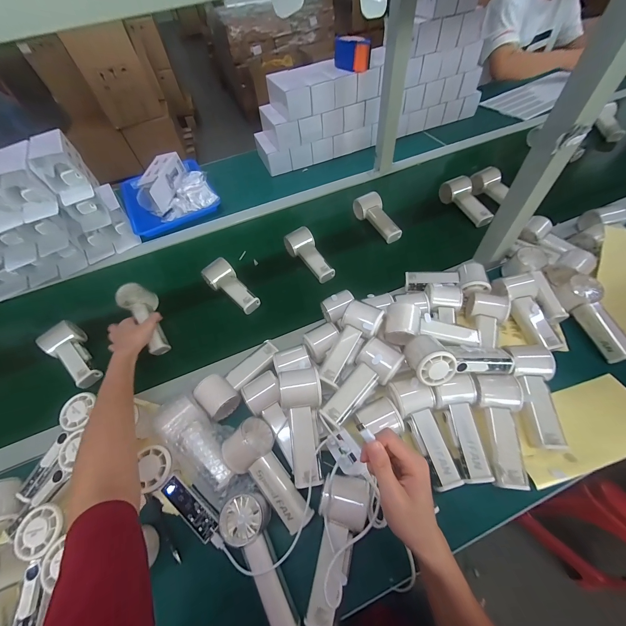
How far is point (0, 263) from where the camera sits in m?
0.659

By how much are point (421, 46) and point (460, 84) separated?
0.211 metres

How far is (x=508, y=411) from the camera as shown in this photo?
39.5 centimetres

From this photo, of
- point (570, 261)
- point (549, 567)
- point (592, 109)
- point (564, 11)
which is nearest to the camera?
point (592, 109)

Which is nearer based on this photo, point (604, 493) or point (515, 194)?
point (515, 194)

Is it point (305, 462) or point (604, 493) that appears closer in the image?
point (305, 462)

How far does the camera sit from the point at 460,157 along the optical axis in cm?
108.9

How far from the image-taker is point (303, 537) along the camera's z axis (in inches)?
14.02

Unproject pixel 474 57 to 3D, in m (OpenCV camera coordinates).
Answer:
(0.512, -0.808, 0.859)

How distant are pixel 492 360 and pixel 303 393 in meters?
0.288

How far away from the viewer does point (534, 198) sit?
1.478 ft

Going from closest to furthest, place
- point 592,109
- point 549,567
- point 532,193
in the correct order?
point 592,109, point 532,193, point 549,567

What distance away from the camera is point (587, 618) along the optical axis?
723mm

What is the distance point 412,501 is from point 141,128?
275.6 centimetres

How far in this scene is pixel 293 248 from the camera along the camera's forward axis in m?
0.631

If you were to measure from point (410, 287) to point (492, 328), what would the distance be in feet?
0.532

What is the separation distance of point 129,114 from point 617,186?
274.1 centimetres

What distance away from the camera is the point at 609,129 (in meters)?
0.831

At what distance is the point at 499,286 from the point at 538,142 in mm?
231

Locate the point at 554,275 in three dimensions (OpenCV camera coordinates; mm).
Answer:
(481, -74, 540)

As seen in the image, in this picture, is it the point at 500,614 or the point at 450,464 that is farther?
the point at 500,614

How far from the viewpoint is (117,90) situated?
184.6cm

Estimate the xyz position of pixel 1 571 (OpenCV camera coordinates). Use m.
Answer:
(-0.380, 0.315, 0.331)
